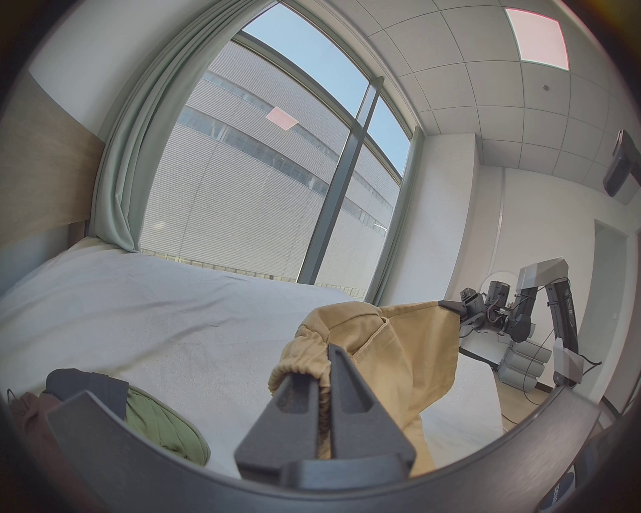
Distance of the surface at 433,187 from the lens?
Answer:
1.922 m
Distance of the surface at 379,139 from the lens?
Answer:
1.793 m
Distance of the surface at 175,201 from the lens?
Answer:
0.813 m
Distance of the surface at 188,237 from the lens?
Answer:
0.920 m
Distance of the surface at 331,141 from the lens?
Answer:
1.444 m
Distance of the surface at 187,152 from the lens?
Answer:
0.776 m
